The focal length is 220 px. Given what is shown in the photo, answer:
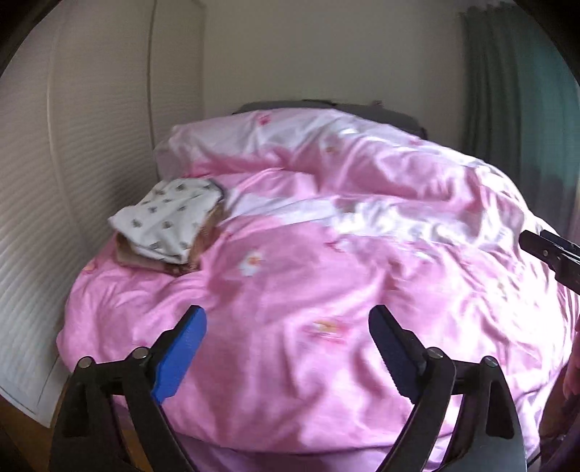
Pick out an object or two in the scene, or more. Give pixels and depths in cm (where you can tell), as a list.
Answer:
- white ribbed wardrobe (54, 182)
- pink duvet (326, 291): 36.5 cm

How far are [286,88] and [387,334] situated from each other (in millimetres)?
2429

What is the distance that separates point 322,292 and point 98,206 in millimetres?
1365

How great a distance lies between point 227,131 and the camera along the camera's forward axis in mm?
685

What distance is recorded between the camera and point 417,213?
1.727 feet

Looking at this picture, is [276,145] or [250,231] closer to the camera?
[250,231]

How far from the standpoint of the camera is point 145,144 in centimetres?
129.4

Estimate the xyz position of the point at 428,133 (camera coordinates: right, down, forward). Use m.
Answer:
(1.571, -1.251, 1.866)

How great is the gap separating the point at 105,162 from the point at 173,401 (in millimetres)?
1404

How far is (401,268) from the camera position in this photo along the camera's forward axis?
15.47 inches

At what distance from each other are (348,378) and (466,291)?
0.329m

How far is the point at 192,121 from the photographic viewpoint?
1.845m

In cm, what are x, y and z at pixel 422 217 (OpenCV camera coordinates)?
(37.3, -7.8, 52.6)

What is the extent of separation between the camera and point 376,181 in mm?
598

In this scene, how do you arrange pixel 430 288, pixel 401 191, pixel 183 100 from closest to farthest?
pixel 430 288 < pixel 401 191 < pixel 183 100

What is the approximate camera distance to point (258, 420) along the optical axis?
0.203 metres

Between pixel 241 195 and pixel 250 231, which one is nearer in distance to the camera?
pixel 250 231

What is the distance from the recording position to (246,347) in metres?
0.278
